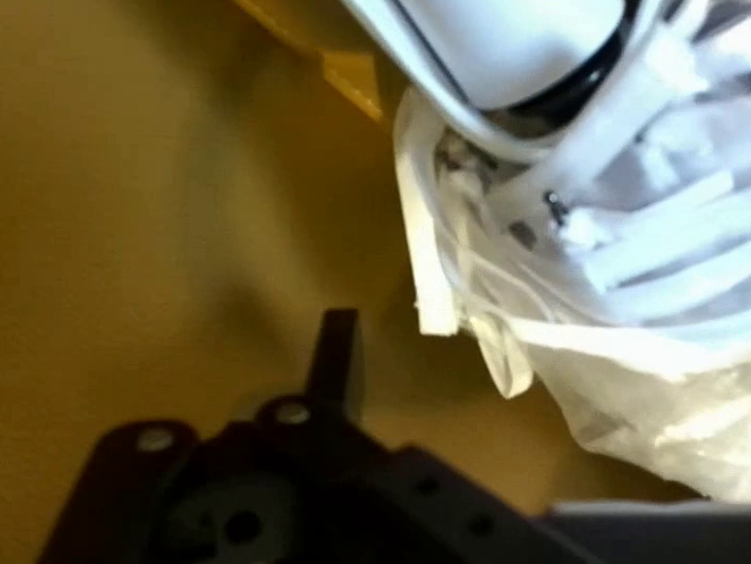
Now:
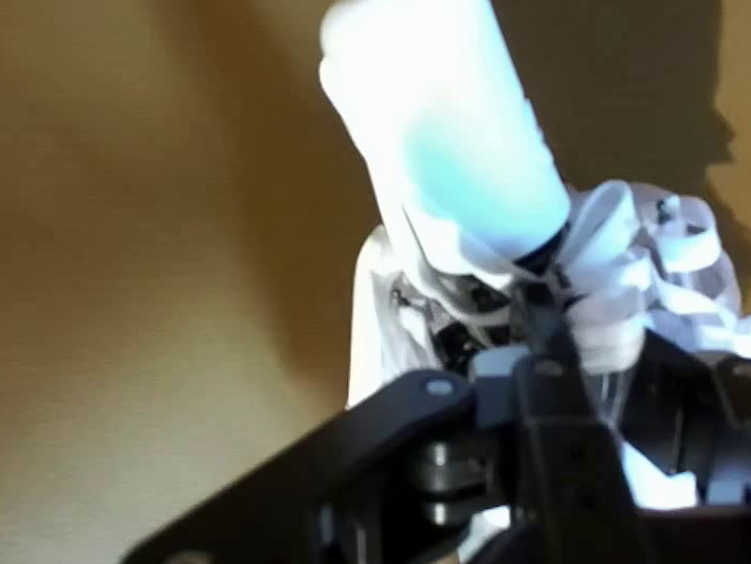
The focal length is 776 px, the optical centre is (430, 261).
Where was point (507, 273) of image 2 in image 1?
moved
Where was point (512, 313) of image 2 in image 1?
moved
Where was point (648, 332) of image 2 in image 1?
moved
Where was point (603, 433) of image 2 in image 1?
on the gripper
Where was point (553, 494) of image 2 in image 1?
on the gripper
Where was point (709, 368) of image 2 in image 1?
on the gripper
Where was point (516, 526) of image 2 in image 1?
on the gripper
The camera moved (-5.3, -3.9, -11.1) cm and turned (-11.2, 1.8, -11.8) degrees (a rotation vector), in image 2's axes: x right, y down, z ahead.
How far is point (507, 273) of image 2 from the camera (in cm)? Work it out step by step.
Match in image 1: it moved, so can't triangulate
Depth ≈ 15.7 cm
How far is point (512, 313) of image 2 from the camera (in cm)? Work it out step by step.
Match in image 1: it moved, so can't triangulate
Depth ≈ 16.0 cm
